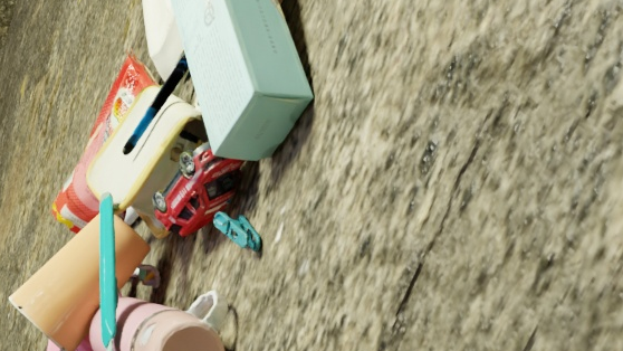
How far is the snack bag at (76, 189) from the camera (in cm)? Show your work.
Edge pixels: (144, 65), (65, 226)
True size ≈ 19.8 cm
Size in pixels = √((144 − 65)² + (226 − 65)²) = 179 px
Focal length ≈ 1020 px
Distance from the camera = focal length × true size / size in pixels = 1020 × 19.8 / 179 = 112.8 cm
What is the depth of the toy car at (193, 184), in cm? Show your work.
Edge pixels: (228, 158), (179, 236)
True size ≈ 7.4 cm
Size in pixels = √((228 − 179)² + (236 − 158)²) = 92 px
Distance from the camera = focal length × true size / size in pixels = 1020 × 7.4 / 92 = 82.0 cm
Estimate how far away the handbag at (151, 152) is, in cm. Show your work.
Edge pixels: (176, 96), (118, 213)
True size ≈ 12.2 cm
Size in pixels = √((176 − 118)² + (213 − 96)²) = 131 px
Distance from the camera = focal length × true size / size in pixels = 1020 × 12.2 / 131 = 95.0 cm
